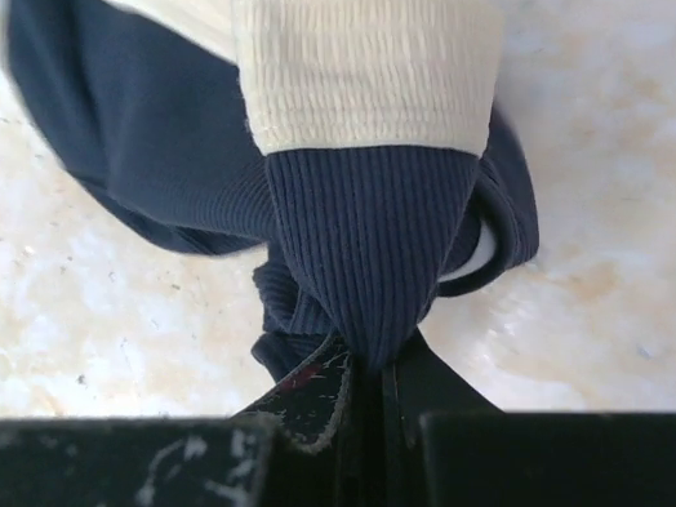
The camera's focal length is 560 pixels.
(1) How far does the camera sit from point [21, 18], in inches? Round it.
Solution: about 9 in
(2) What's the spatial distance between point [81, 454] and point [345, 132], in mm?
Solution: about 103 mm
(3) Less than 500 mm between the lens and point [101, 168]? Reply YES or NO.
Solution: YES
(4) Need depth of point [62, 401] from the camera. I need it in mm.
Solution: about 268 mm
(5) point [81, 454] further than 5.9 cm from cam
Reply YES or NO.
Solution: NO
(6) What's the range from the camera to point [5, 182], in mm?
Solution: about 251 mm
